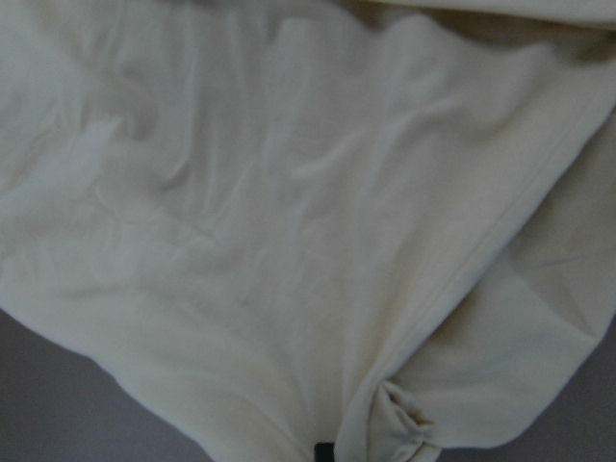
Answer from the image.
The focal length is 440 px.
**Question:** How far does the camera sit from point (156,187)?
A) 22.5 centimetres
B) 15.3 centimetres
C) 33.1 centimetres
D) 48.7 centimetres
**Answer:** A

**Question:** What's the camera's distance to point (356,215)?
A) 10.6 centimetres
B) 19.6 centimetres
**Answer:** B

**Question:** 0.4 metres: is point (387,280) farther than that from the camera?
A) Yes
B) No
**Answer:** B

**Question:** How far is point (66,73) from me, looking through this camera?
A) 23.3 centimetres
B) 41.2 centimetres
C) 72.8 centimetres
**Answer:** A

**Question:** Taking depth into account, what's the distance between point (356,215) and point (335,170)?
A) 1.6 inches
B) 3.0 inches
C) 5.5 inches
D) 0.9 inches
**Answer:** D

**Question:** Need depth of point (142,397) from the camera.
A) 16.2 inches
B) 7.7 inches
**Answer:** B

